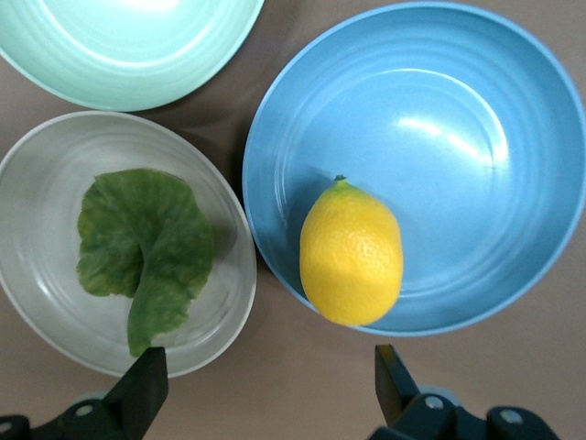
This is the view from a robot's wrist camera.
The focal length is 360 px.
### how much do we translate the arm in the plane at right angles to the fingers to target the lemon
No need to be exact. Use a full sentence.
Depth aside, aligning with the lemon needs a move of 4 cm right and 4 cm up.

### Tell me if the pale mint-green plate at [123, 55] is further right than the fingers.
No.

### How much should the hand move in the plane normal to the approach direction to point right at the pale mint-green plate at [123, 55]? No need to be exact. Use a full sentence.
To line the gripper up with the pale mint-green plate at [123, 55] in its own frame, it should move 10 cm left and 16 cm up.

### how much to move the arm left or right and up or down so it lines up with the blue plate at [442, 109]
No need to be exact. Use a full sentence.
The end effector points straight at the blue plate at [442, 109] after shifting 10 cm right and 12 cm up.

